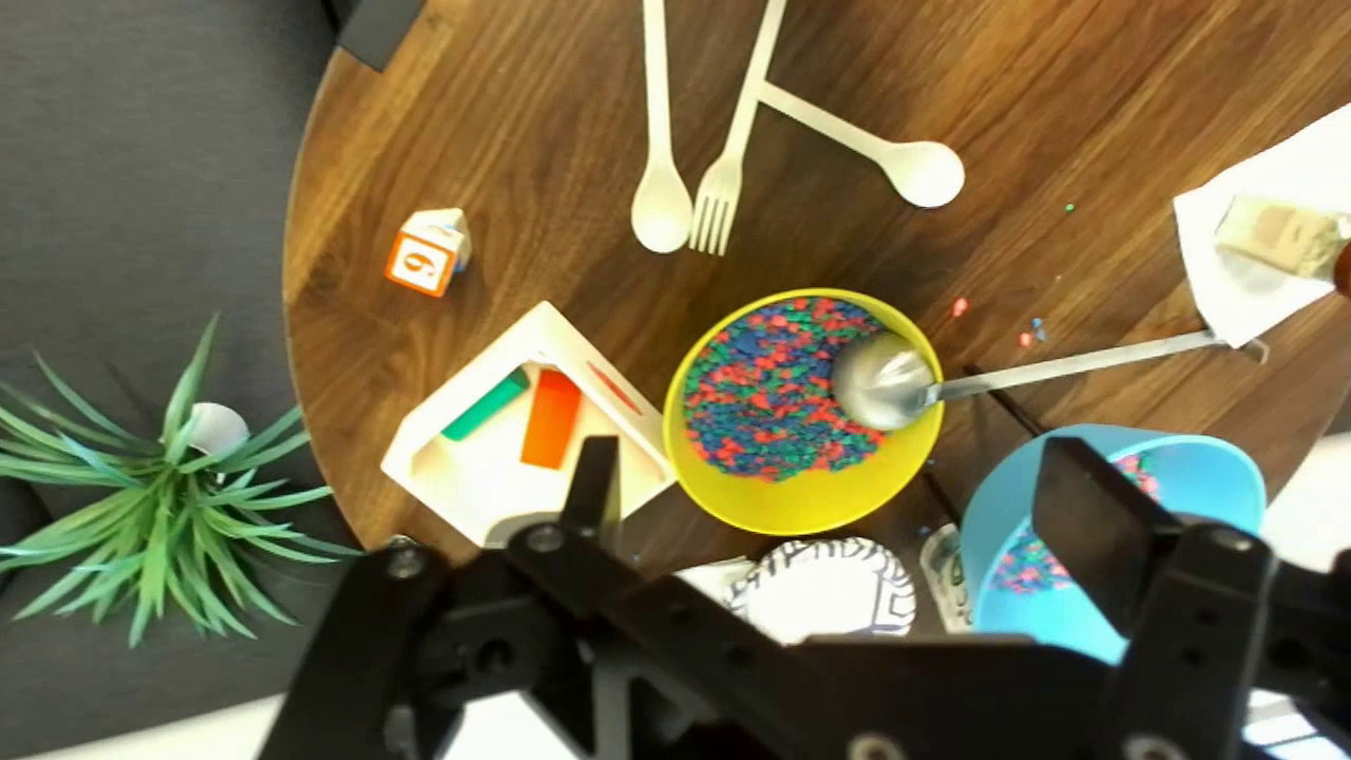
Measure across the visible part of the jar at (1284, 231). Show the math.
Physical size ≈ 4.2 cm
Endpoints: (1276, 269), (1291, 201)
Apparent size = √((1291 − 1276)² + (269 − 201)²) = 70 px
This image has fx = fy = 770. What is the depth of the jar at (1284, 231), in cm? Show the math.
Depth = focal length × physical size ÷ apparent size = 770 × 4.2 ÷ 70 = 46.2 cm
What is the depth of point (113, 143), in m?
0.99
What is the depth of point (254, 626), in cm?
131.0
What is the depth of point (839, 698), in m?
0.07
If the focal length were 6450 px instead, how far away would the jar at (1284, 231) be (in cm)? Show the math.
Depth = focal length × physical size ÷ apparent size = 6450 × 4.2 ÷ 70 = 387.0 cm
